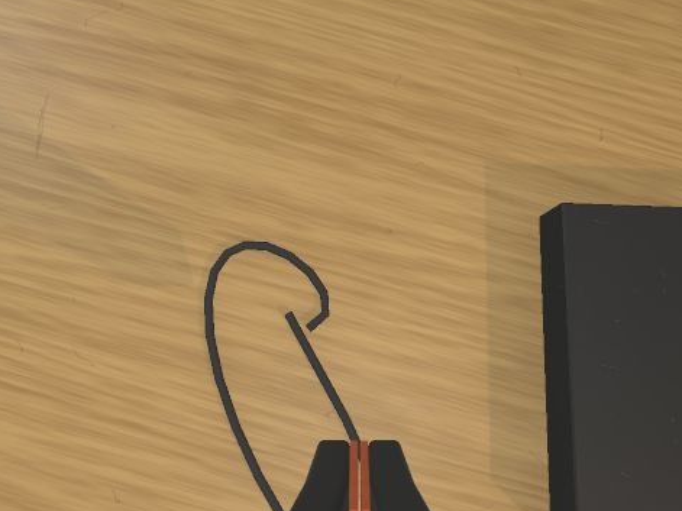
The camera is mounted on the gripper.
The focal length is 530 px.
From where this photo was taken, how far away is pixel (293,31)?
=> It's about 25.1 centimeters away.
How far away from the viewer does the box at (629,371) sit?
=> That's 20.4 centimeters.
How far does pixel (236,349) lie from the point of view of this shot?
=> 22.4 centimeters.
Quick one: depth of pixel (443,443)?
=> Depth: 22.0 centimeters.
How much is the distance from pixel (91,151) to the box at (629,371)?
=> I get 24.1 centimeters.
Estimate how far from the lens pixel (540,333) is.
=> Pixel (540,333) sits about 23.0 centimeters away.
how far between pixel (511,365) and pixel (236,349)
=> I'd say 11.7 centimeters.
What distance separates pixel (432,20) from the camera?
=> Around 25.5 centimeters.
